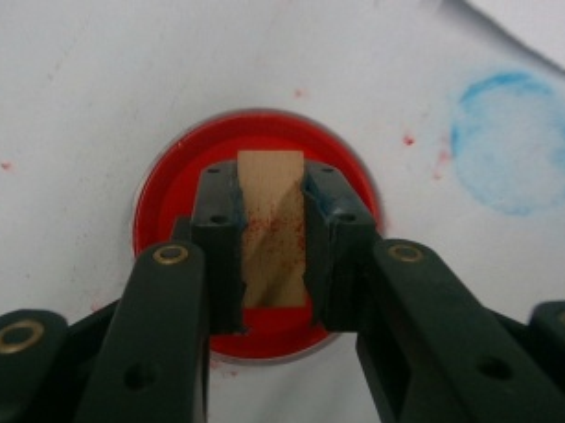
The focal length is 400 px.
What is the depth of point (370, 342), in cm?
8.0
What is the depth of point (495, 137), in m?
0.135
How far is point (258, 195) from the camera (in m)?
0.102
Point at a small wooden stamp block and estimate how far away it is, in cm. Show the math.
Location: (273, 228)
Endpoints: (271, 150), (275, 307)
Apparent span = √((275 - 271)² + (307 - 150)²) = 157 px
Actual span ≈ 4.0 cm
Distance from the camera = focal length × actual span / apparent span = 400 × 4.0 / 157 = 10.2 cm
